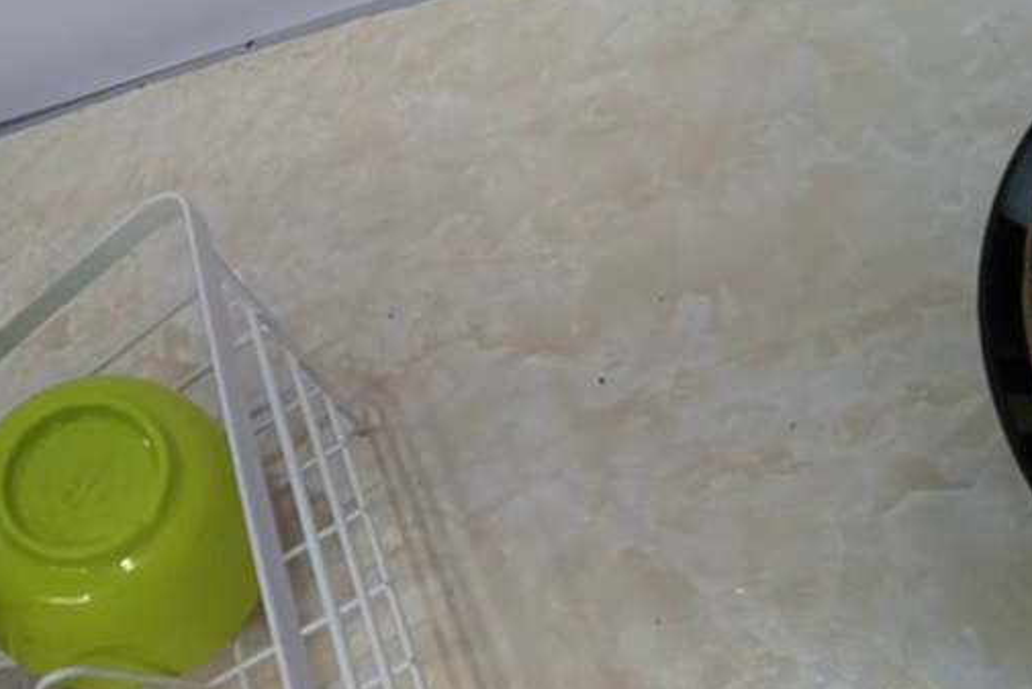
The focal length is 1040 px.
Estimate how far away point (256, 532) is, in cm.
24.4
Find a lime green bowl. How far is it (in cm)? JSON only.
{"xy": [103, 526], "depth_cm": 31.7}
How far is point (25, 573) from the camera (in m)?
0.312
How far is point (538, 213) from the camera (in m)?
0.403
